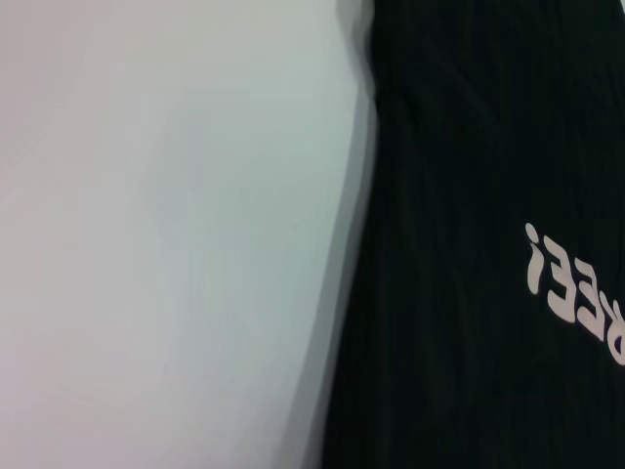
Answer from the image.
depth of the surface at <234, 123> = 23cm
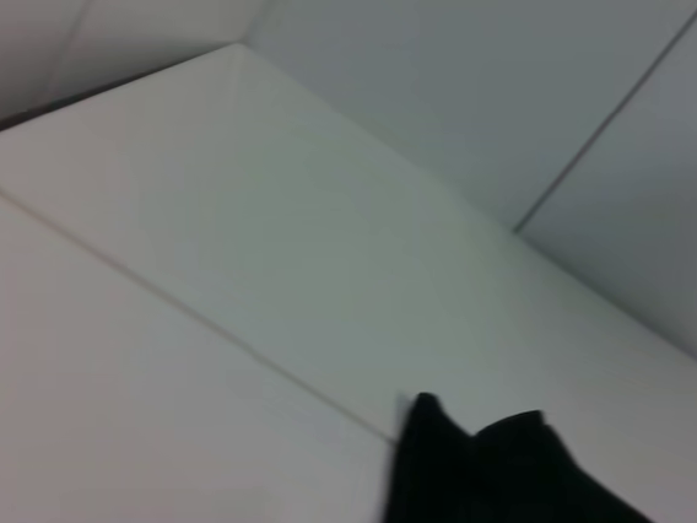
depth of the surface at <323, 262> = 48cm
